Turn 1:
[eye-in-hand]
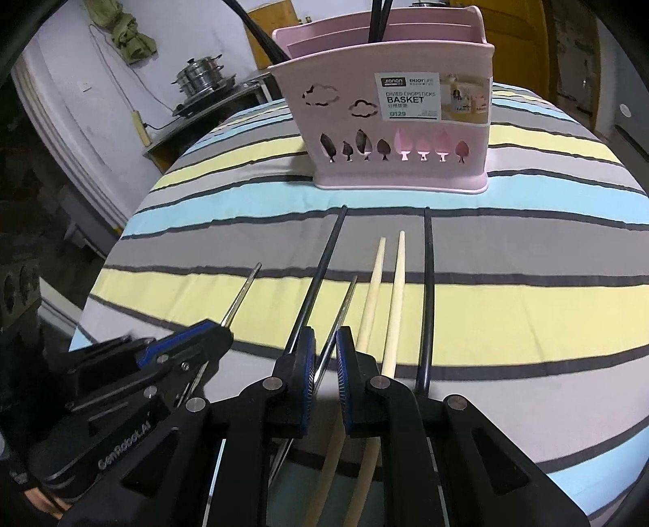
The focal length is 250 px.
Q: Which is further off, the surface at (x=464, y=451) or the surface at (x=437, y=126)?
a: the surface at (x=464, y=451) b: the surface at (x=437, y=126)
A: b
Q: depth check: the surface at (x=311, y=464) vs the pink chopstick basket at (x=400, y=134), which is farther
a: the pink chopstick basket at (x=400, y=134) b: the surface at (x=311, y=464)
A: a
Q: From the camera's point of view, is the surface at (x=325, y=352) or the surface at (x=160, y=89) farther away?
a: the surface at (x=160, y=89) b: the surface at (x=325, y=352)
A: a
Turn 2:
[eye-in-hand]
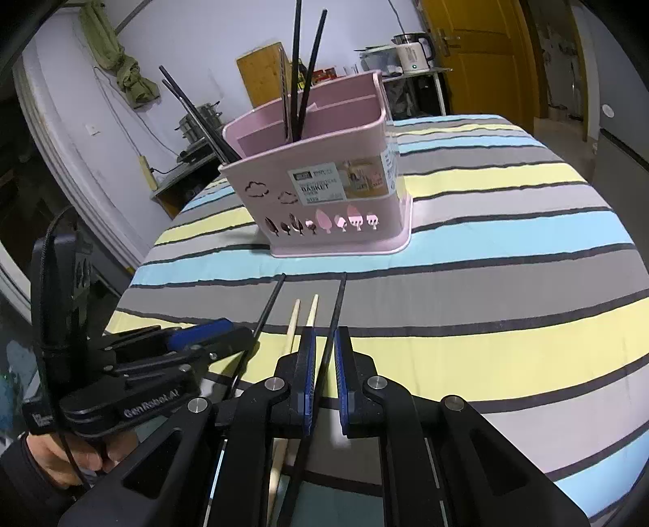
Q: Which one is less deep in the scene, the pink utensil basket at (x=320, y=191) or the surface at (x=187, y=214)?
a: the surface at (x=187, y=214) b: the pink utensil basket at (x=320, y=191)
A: b
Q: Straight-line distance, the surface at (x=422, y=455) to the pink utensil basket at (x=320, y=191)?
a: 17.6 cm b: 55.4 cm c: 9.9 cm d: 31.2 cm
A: a
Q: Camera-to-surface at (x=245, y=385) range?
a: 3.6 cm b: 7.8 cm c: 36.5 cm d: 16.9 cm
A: d
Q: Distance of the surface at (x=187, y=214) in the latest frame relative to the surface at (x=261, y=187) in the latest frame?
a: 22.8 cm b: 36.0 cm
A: b
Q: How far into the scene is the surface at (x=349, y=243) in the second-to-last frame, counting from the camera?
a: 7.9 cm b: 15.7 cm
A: b
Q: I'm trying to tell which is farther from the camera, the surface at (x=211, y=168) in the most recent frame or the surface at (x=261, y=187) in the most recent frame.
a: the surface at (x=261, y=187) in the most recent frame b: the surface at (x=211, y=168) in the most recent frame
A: b
